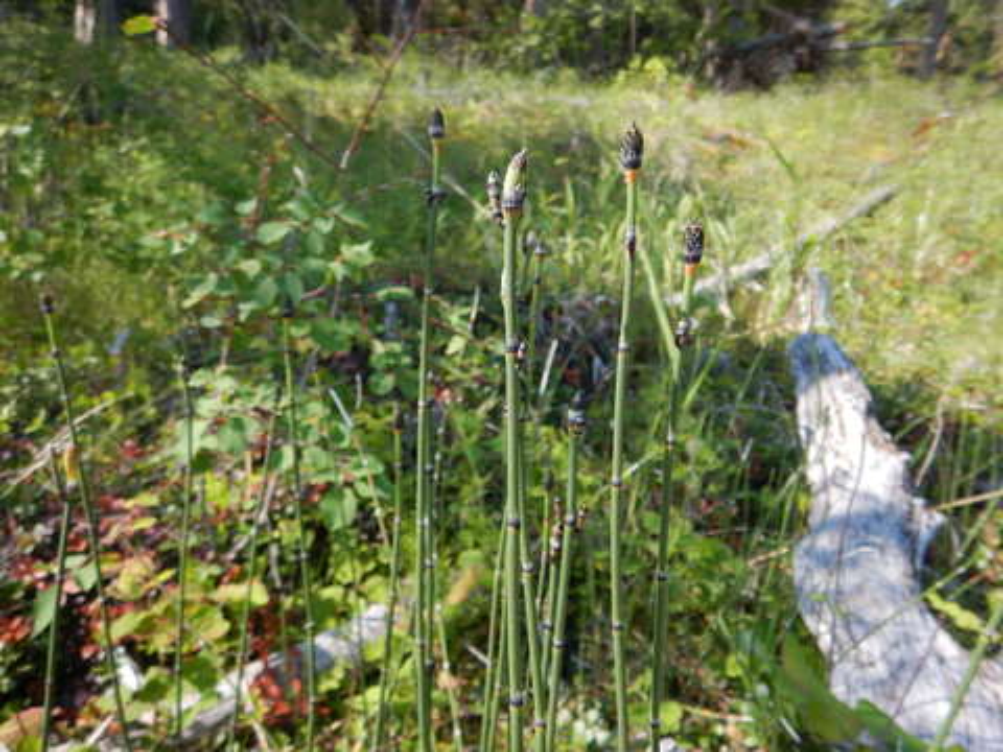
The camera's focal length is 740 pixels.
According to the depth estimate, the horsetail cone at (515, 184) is 217 millimeters from the camera.
